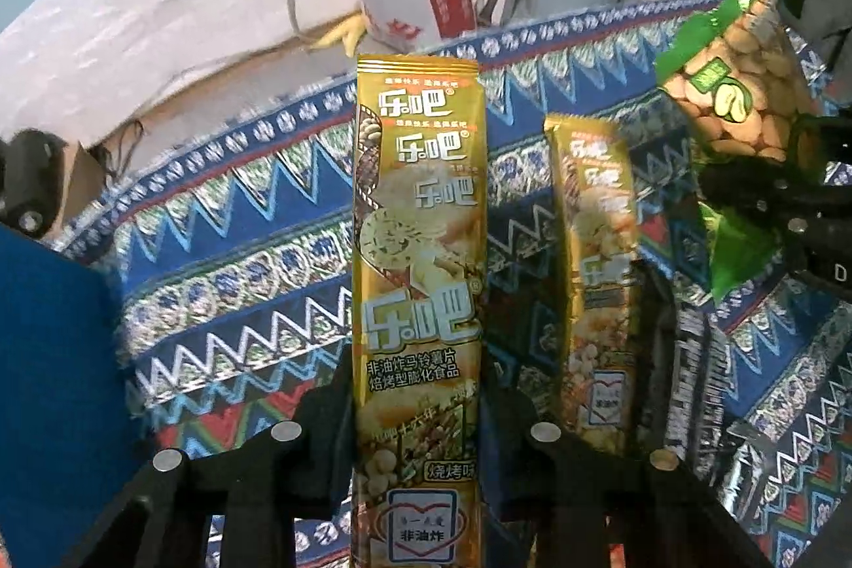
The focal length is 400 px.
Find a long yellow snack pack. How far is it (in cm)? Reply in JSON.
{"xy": [420, 146], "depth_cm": 11.2}
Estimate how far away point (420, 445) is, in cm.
9.0
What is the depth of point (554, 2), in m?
0.668
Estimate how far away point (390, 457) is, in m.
0.089
